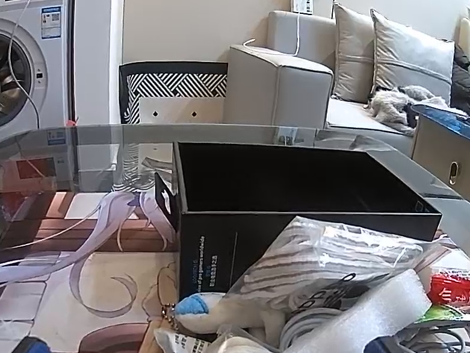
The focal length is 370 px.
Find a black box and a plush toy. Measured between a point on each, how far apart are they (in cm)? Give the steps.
Black box: at (239, 194), depth ≈ 31.5 cm
Plush toy: at (202, 314), depth ≈ 19.1 cm
Gap in the image plane ≈ 8.1 cm
Depth gap = 31.5 - 19.1 = 12.4 cm
Distance = sqrt(gap in the image plane^2 + depth gap^2) = sqrt(8.1^2 + 12.4^2) = 14.8 cm
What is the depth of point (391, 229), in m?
0.217
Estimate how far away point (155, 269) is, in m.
0.269
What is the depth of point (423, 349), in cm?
17.8
